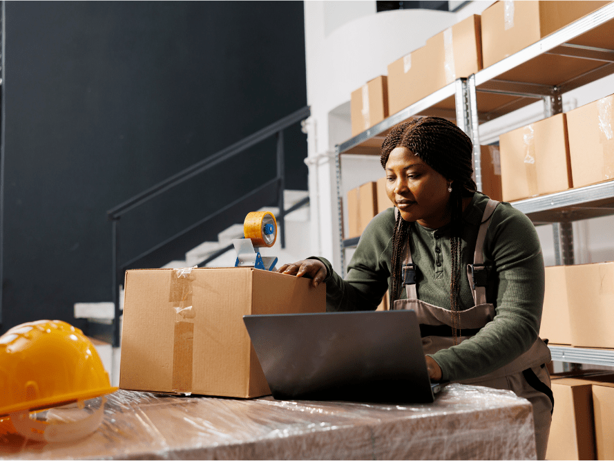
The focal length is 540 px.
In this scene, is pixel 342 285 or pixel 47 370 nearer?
pixel 47 370

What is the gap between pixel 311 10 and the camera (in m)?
4.33

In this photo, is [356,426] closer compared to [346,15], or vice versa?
[356,426]

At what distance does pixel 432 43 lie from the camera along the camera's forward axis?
8.00ft

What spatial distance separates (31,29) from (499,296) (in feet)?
15.1

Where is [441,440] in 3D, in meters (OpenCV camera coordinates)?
(0.15, 0.24, 0.63)

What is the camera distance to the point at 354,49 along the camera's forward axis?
3.66m

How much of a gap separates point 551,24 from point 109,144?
3678 mm

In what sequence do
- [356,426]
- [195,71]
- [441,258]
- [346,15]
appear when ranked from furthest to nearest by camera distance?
[195,71]
[346,15]
[441,258]
[356,426]

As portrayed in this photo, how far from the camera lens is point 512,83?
2.29 metres

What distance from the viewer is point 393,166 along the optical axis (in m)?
1.12

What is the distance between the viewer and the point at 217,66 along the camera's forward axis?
5.13 meters

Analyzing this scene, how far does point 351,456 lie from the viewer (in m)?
0.59

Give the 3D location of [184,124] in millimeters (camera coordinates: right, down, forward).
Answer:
(-1109, -965, 4918)

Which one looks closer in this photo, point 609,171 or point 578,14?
point 609,171

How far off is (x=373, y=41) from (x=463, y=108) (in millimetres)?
1489

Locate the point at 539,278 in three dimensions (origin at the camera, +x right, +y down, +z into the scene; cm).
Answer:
(43, 9, 103)

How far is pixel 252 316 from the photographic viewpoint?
715mm

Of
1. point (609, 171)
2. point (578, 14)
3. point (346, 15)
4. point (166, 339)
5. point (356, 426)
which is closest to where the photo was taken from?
point (356, 426)

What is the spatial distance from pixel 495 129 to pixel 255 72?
118 inches

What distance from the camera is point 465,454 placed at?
63 cm

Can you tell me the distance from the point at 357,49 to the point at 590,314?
2479mm

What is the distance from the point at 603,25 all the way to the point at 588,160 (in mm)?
441
